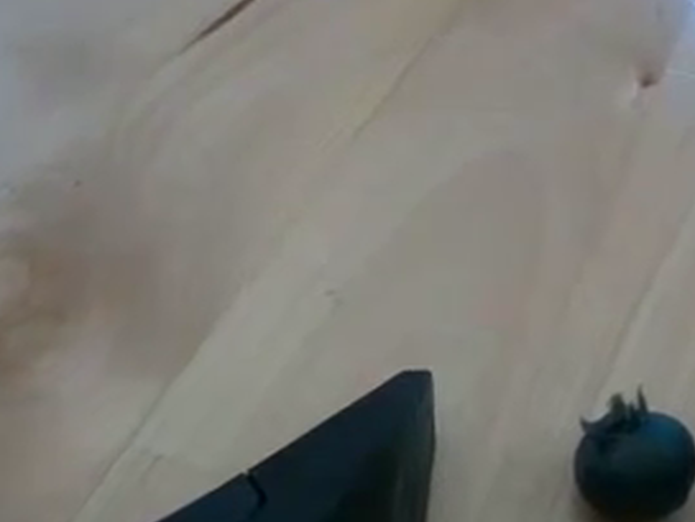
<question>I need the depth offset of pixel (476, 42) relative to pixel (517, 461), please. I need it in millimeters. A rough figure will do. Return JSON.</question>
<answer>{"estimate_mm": 61}</answer>
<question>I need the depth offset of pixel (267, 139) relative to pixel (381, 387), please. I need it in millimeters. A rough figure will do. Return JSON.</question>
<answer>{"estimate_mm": 53}</answer>
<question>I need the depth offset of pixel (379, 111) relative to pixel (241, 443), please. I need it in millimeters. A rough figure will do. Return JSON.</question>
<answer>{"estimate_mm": 42}</answer>
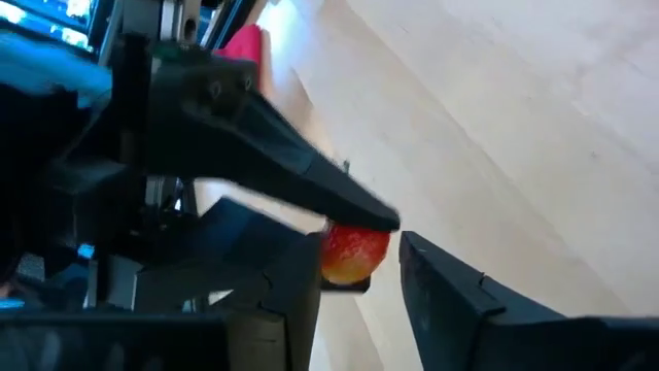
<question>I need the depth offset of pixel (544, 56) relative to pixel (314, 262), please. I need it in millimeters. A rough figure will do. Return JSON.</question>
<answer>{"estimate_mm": 104}</answer>
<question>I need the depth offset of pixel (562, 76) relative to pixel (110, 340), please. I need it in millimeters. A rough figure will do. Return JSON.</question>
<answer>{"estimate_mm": 143}</answer>
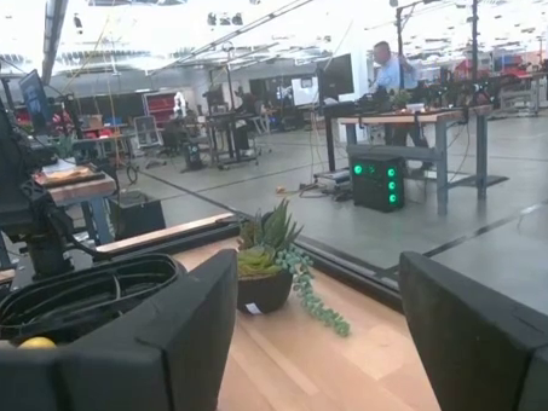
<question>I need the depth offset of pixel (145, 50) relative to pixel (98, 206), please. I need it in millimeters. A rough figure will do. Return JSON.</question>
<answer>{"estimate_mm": 2594}</answer>
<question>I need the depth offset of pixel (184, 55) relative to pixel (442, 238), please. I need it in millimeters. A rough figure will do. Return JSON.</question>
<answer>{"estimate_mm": 1933}</answer>
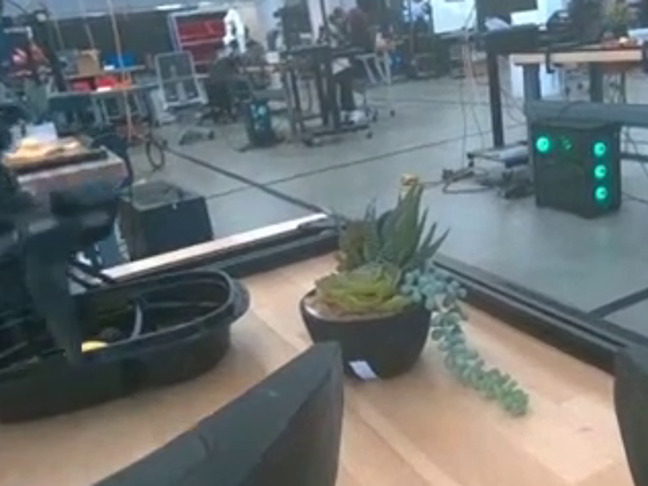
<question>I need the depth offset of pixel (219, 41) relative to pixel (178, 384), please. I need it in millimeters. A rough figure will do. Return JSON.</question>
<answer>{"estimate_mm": 4043}</answer>
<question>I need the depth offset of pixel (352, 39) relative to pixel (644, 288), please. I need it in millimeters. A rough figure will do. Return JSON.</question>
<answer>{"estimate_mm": 2381}</answer>
